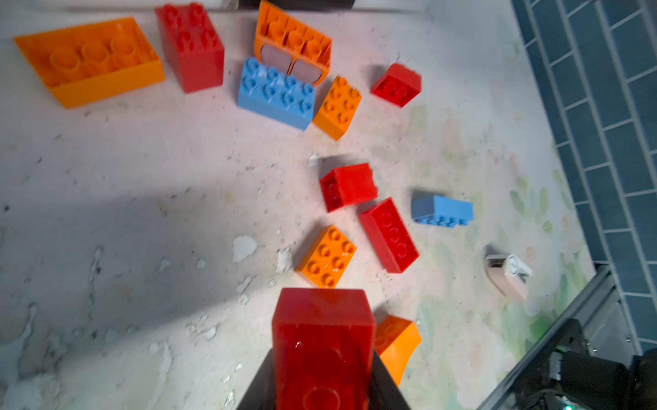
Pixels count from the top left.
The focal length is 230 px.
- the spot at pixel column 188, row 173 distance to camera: 17.5 cm
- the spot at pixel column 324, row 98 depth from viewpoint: 23.8 cm
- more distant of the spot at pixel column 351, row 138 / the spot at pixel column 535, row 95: the spot at pixel column 535, row 95
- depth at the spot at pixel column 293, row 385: 6.8 cm
